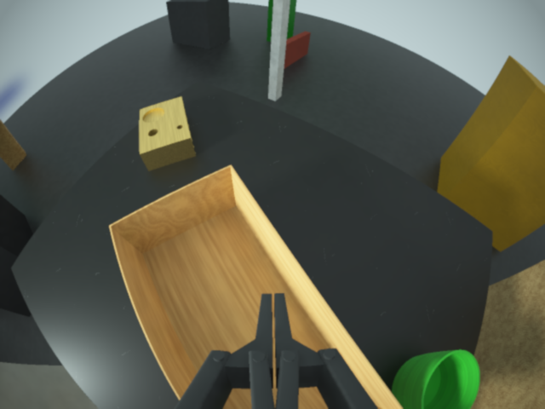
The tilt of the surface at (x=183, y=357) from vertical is 1°.
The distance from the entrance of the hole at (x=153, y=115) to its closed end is 6 millimeters.
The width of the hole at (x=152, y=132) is 18 millimeters.
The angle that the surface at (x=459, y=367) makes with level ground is 87°.
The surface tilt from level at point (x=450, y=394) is 85°.
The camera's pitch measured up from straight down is 31°.
